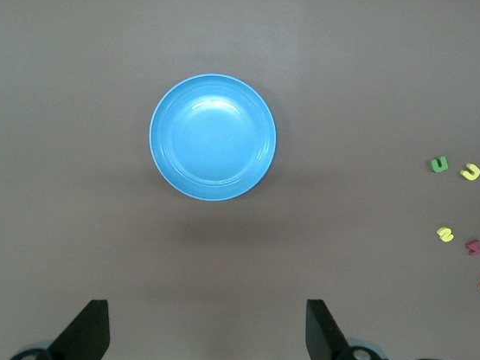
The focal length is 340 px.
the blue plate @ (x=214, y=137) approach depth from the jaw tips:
15.3 in.
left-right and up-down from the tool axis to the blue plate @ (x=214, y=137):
0.6 in to the left, 3.8 in up.
